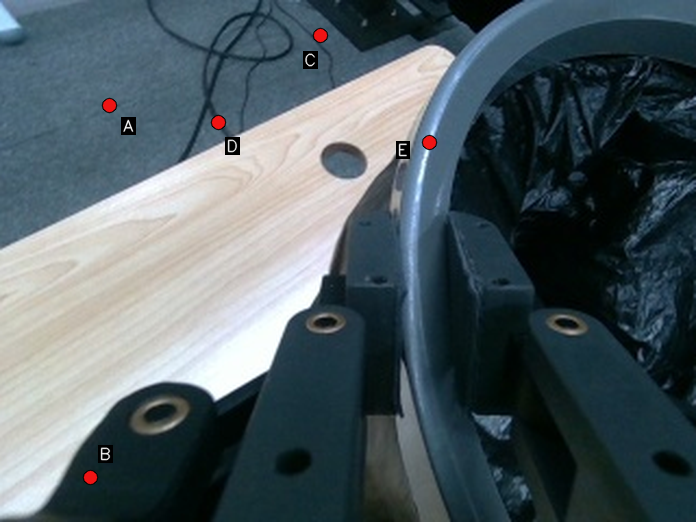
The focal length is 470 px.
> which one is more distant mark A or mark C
Mark C.
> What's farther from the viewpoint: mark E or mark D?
Mark D.
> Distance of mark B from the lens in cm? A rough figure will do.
5 cm.
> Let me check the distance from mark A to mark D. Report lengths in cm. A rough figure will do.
27 cm.
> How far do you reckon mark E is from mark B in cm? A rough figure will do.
9 cm.
